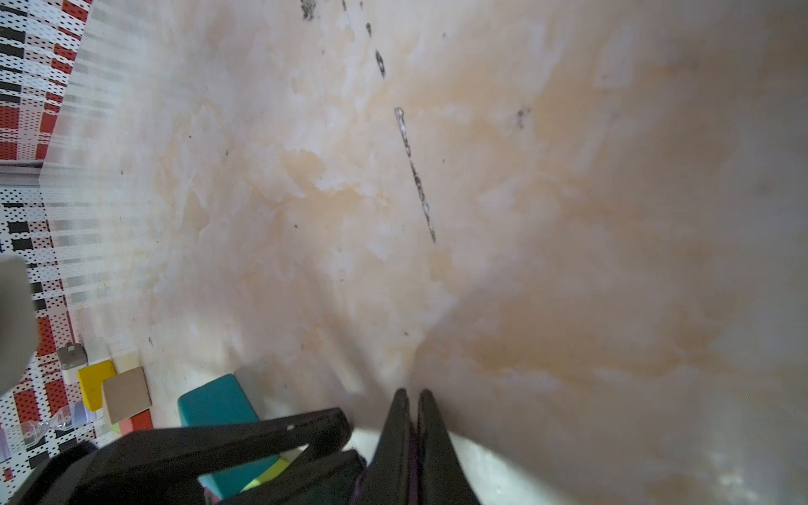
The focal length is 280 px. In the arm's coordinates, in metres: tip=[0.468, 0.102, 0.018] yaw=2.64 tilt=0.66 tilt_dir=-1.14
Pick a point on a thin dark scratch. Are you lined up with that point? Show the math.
Thin dark scratch: pixel (400, 111)
Spot straight below the gripper: (416, 401)
Error right in the picture: about -0.006 m
Error up in the picture: about 0.092 m
Picture right, in the arm's axes = (cos(yaw), sin(yaw)) = (cos(2.64), sin(2.64)) = (-0.877, 0.481)
Picture up, in the arm's axes = (-sin(yaw), cos(yaw)) = (-0.481, -0.877)
Move = error right * picture right + error up * picture up = -0.006 * (-0.877, 0.481) + 0.092 * (-0.481, -0.877) = (-0.039, -0.084) m
New position = tip + move = (0.468, 0.102) + (-0.039, -0.084) = (0.429, 0.018) m
Distance to move = sqrt((-0.039)^2 + (-0.084)^2) = 0.093 m
Lined up (within 0.02 m)? 0.093 >= 0.02, so no
